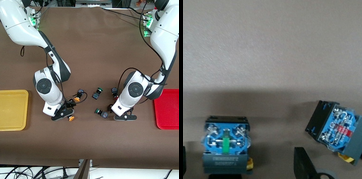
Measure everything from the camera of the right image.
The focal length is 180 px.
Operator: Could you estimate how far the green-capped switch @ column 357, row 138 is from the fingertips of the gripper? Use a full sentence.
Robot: The gap between the jaw tips and the green-capped switch @ column 357, row 138 is about 0.097 meters.
